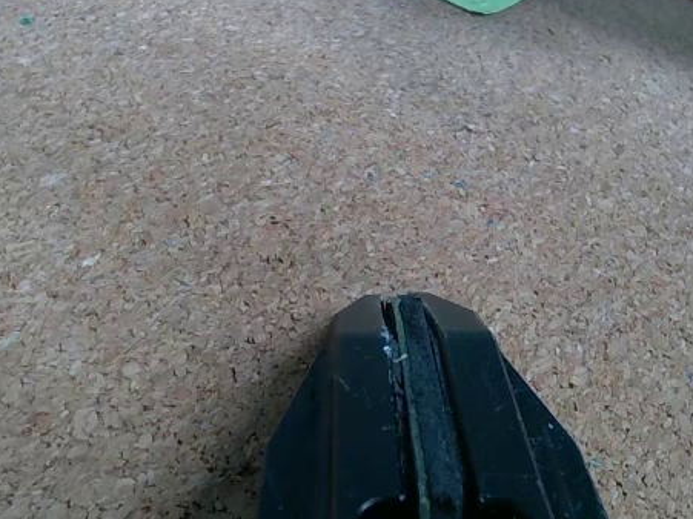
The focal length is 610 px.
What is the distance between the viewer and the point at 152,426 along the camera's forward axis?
3.56 inches

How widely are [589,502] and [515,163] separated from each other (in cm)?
9.8

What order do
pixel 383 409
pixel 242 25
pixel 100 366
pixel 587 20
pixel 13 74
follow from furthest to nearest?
1. pixel 587 20
2. pixel 242 25
3. pixel 13 74
4. pixel 100 366
5. pixel 383 409

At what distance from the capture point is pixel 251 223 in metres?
0.120

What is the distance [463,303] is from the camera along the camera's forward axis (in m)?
0.114

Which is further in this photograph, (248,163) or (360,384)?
(248,163)

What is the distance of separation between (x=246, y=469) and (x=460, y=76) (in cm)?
12.4

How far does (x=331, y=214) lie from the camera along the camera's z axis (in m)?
0.125

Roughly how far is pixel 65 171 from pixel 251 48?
6.5 cm

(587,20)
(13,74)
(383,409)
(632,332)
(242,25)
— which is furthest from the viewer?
(587,20)

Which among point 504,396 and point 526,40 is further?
point 526,40

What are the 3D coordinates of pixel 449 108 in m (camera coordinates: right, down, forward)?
(0.027, -0.039, 0.157)

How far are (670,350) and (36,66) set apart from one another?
15.6cm

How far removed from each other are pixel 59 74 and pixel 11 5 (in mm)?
39

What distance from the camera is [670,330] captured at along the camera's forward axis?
11.7 cm

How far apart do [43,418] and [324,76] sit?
108mm

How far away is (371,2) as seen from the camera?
19.1cm

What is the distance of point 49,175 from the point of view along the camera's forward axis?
0.402 ft

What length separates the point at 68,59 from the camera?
0.151 m

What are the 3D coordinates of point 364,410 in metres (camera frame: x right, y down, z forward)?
(0.002, 0.017, 0.069)

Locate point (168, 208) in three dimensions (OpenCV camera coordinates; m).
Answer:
(-0.036, -0.010, 0.120)

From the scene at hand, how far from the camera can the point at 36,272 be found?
10.6 cm
